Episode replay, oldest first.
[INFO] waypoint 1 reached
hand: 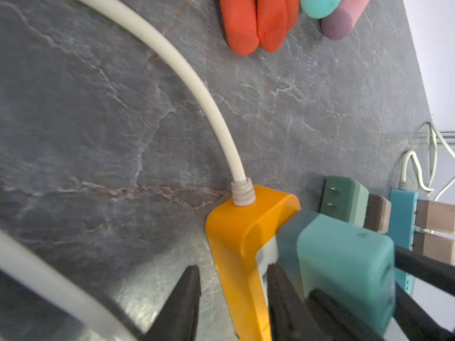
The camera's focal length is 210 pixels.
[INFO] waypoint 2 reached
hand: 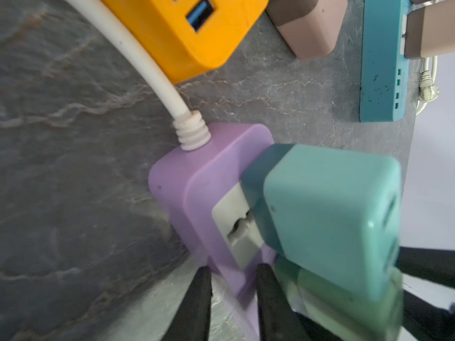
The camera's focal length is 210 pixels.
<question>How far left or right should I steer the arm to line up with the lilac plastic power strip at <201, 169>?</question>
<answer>Left: 8 millimetres.</answer>
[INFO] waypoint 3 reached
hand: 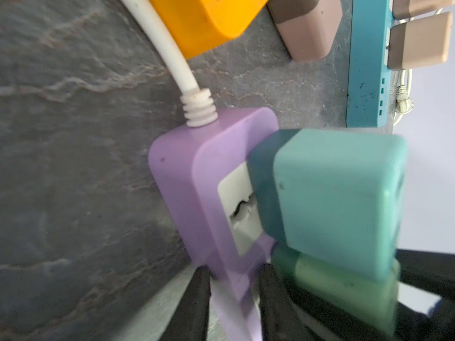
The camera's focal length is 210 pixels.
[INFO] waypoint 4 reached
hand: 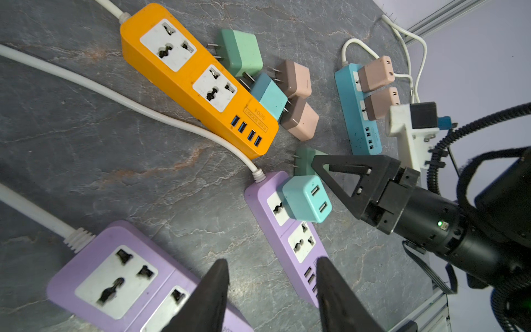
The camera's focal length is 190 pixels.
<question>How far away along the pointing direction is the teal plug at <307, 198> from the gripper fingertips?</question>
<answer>80 millimetres.</answer>
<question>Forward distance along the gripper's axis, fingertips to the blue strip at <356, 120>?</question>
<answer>267 millimetres.</answer>
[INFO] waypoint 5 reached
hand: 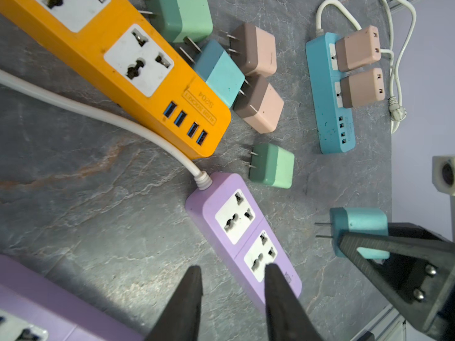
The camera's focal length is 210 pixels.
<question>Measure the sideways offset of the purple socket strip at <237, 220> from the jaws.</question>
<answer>Right: 9 millimetres.</answer>
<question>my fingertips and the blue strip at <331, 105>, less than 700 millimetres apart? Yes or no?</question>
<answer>Yes.</answer>
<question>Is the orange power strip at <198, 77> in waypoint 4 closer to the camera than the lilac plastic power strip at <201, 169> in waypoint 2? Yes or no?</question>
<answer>No.</answer>
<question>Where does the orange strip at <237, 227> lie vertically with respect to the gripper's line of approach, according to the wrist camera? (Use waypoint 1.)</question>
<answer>Up: 13 millimetres.</answer>
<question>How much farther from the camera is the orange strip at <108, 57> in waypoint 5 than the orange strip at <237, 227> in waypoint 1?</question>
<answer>25 millimetres.</answer>
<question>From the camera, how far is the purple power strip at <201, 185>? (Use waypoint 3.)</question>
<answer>67 millimetres.</answer>
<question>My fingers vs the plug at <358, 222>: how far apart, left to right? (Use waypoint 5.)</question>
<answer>Right: 121 millimetres.</answer>
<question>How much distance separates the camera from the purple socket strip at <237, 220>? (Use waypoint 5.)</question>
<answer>185 millimetres.</answer>
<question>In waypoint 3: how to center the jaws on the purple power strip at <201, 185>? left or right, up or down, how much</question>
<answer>Left: 8 millimetres and up: 51 millimetres.</answer>
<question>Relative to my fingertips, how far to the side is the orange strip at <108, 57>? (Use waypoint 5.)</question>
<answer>Left: 73 millimetres.</answer>
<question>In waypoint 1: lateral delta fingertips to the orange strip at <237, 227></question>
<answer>Right: 5 millimetres.</answer>
